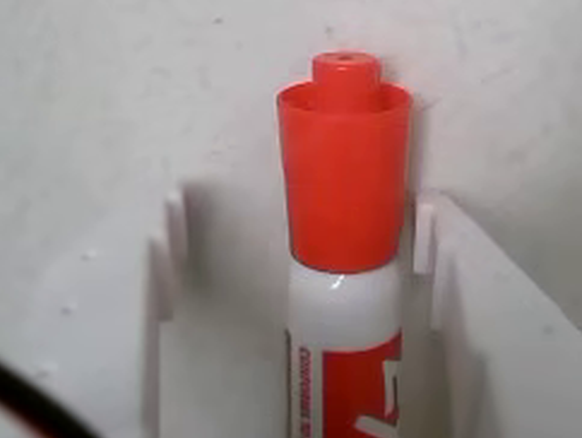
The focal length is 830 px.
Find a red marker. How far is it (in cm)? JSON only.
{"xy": [347, 116], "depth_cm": 11.2}
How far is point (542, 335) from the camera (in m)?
0.10
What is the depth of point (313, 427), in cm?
12.9
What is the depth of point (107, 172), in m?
0.13
